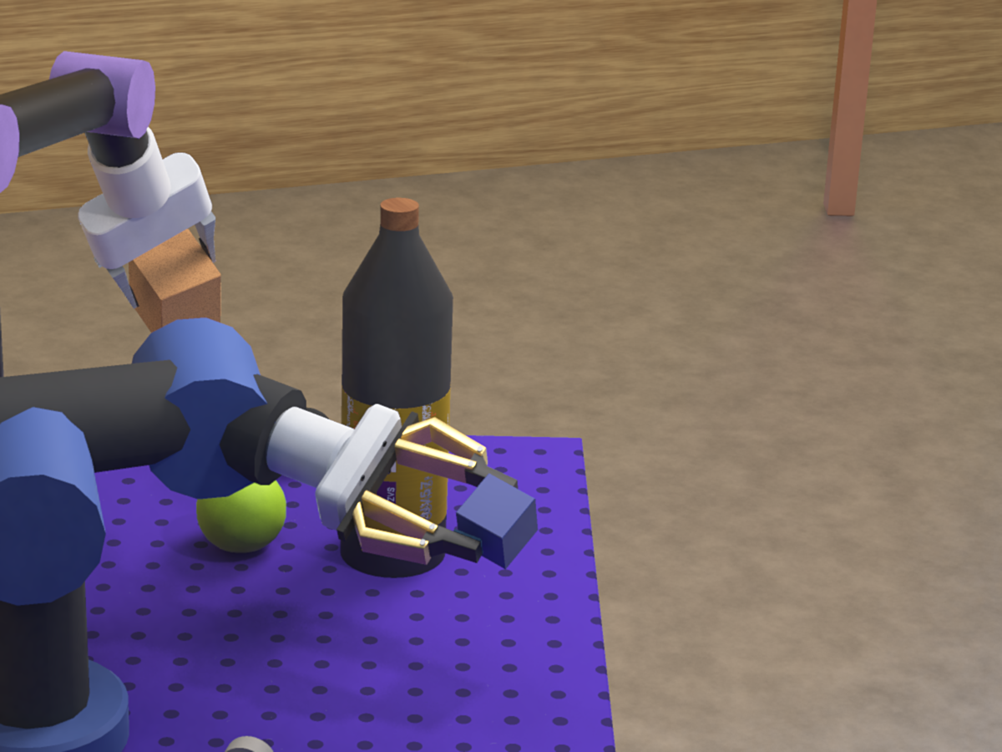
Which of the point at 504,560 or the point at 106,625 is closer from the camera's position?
the point at 504,560

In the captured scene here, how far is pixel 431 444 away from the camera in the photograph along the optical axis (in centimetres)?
201.6

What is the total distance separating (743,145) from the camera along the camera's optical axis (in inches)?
202.92

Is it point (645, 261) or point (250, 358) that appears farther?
point (645, 261)

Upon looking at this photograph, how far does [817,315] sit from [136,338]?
118.2 centimetres

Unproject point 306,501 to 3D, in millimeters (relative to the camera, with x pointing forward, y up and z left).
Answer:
(2167, -109, 168)

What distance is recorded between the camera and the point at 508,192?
15.989ft

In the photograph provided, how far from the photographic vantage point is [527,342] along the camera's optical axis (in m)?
4.25

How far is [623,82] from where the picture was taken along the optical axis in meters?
5.00

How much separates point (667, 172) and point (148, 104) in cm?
295.6

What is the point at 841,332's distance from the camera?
4342mm

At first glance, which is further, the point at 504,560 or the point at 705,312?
the point at 705,312

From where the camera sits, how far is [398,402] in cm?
198.6

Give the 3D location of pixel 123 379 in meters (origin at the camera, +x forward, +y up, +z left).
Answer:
(1.836, -0.003, 0.276)

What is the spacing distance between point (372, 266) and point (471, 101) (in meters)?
2.98

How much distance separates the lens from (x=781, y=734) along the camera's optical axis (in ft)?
10.55

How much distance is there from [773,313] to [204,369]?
8.634 ft

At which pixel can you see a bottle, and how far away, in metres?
[397, 367], 1.973 metres
